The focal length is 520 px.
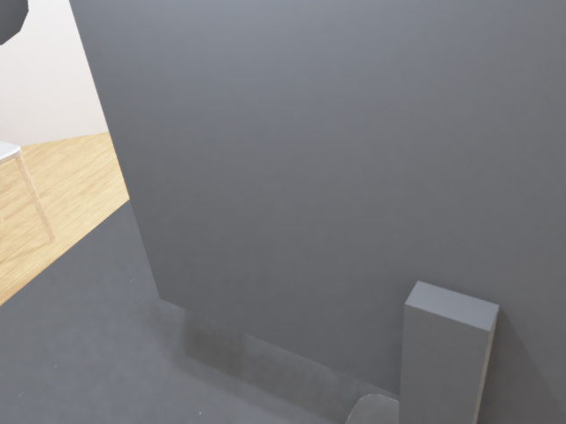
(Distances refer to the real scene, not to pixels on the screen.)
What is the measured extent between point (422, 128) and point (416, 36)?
0.170 feet

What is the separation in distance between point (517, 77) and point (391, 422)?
16.97 inches

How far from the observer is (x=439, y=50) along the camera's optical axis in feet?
0.869

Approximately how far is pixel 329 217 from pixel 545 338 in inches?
6.39

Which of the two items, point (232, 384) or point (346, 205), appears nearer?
point (346, 205)

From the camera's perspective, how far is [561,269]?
292mm

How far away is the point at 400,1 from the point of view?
0.863 feet

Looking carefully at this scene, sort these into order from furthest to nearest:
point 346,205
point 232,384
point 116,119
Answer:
point 232,384 → point 116,119 → point 346,205

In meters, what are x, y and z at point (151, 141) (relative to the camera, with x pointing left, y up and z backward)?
(0.107, 0.058, -0.432)

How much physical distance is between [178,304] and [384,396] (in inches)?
10.11

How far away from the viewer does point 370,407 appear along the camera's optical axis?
1.903 feet

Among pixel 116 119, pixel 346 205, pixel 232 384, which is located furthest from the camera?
pixel 232 384

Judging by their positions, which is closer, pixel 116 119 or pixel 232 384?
pixel 116 119

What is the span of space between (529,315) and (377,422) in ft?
0.982

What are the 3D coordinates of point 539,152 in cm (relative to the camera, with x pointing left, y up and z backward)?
(-13.4, 3.1, -26.4)

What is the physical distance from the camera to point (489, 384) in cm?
37.0

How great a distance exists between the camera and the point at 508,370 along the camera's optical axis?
353 millimetres

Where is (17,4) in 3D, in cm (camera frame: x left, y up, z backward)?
(28.1, 22.0, -56.8)

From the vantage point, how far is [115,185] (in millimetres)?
2743

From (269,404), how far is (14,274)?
75.71 inches

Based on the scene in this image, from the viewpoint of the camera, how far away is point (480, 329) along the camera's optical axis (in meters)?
0.313

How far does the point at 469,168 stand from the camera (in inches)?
11.43
